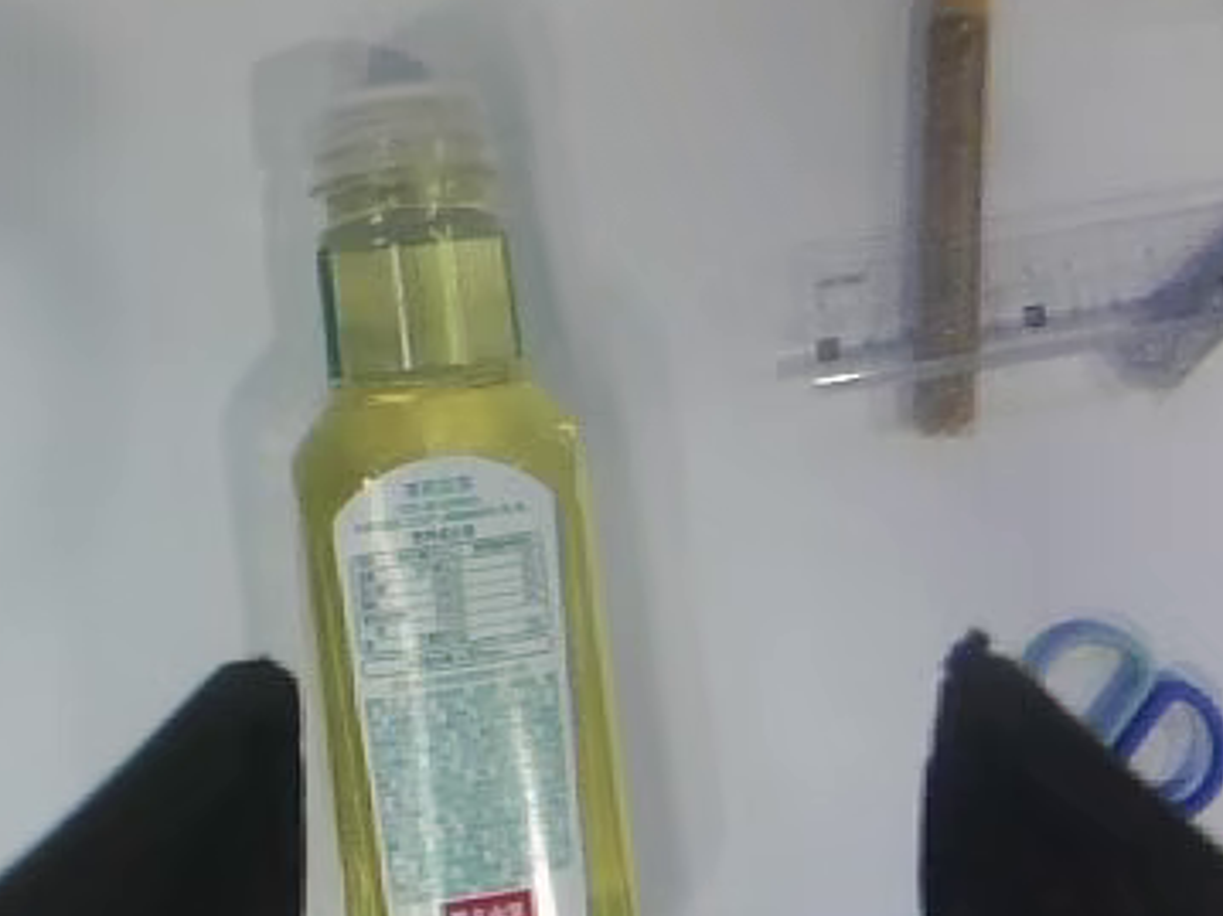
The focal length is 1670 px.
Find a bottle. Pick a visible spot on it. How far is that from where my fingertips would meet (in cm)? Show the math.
Where the fingertips would meet: at (619, 773), depth: about 12.0 cm
Bottle: at (468, 665), depth: about 32.4 cm
Ahead = object depth - fingertip depth = 32.4 - 12.0 = 20.4 cm
Right of the fingertips: about -2.5 cm
Down from the fingertips: about 3.3 cm
Straight-line distance = sqrt(ahead^2 + right^2 + down^2) = sqrt(20.4^2 + (-2.5)^2 + 3.3^2) = 20.8 cm
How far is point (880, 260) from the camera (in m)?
0.398
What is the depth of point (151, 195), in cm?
38.0
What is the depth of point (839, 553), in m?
0.397
